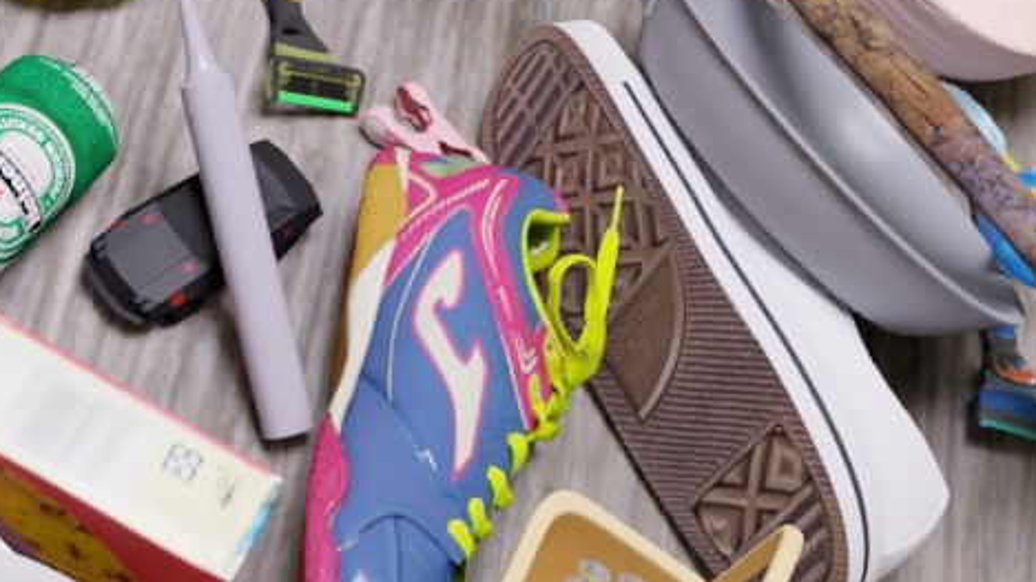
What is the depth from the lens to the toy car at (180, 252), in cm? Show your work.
Edges: (99, 303), (301, 171)
Actual size across the line of sight: about 8.8 cm
Size in the image = sqrt((301 - 99)^2 + (303 - 171)^2) = 241 px
Focal length: about 2030 px
Depth = focal length * actual size / size in the image = 2030 * 8.8 / 241 = 74.1 cm
